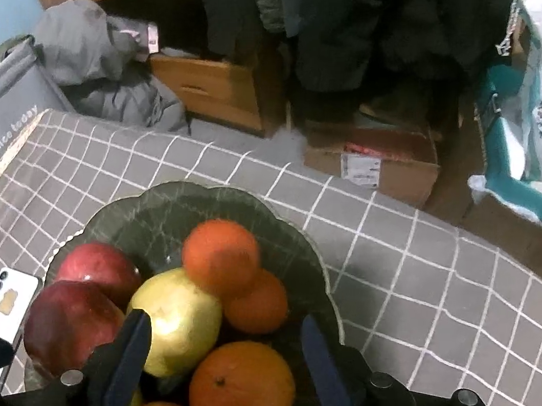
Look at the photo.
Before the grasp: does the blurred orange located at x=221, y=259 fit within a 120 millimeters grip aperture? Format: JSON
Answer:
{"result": true}
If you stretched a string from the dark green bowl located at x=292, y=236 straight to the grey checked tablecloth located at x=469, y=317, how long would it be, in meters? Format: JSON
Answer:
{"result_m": 0.146}
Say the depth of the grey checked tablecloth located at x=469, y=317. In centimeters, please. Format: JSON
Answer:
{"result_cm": 17.0}
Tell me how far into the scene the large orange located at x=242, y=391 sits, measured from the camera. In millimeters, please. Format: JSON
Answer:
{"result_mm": 158}
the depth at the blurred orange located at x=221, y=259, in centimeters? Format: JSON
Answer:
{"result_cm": 18.5}
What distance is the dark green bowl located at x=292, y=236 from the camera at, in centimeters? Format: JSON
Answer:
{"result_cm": 20.5}
